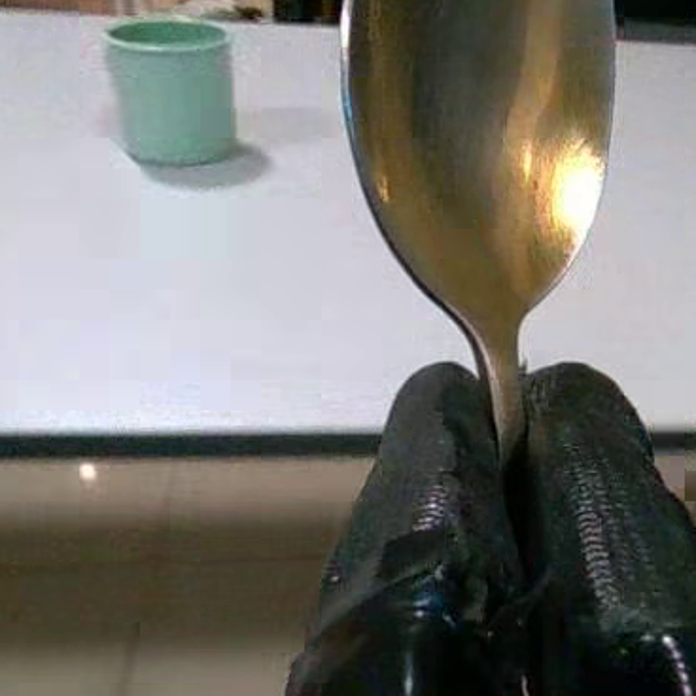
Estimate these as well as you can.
Distance to the camera of the metal spoon @ 477,14, compared with the green mug @ 171,65: closer.
Which way the metal spoon @ 477,14 moves to reach the green mug @ 171,65, left or right in the image: left.
